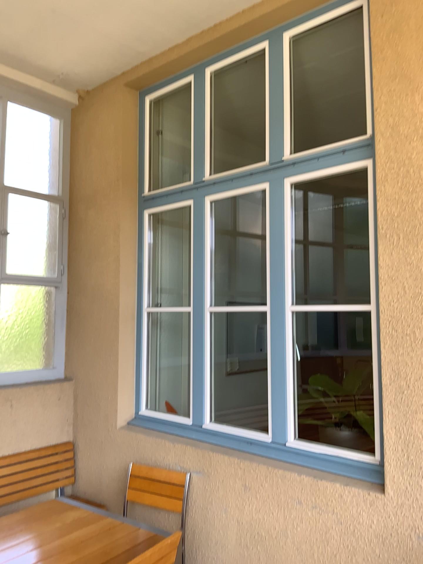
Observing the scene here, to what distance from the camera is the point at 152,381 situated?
146 inches

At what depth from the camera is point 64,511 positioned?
2.43 metres

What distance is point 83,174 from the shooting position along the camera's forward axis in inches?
150

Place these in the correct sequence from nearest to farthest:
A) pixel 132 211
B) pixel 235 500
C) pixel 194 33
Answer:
pixel 235 500, pixel 194 33, pixel 132 211

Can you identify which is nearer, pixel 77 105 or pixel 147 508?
pixel 147 508

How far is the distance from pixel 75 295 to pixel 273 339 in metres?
1.80

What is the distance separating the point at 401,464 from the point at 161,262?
2.35 meters

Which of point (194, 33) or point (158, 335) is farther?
point (158, 335)

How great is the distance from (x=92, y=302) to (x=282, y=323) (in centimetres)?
163

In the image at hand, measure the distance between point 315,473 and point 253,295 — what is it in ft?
8.72

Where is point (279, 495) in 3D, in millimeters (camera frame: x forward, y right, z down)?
(2445, 359, 1142)

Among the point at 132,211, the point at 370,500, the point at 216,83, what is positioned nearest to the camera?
the point at 370,500

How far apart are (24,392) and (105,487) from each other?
0.90 meters

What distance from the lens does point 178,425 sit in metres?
3.08

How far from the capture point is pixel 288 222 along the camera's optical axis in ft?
8.92

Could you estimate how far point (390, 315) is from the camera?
211 cm

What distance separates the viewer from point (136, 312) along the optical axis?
3.44 meters

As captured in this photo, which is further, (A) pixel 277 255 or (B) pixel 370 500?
(A) pixel 277 255

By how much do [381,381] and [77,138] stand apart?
3.08m

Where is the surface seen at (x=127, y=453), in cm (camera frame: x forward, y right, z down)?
(324, -57, 122)

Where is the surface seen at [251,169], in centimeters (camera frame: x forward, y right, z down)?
(286, 25, -65)

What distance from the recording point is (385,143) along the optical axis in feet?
7.15

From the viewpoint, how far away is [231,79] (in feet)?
11.8
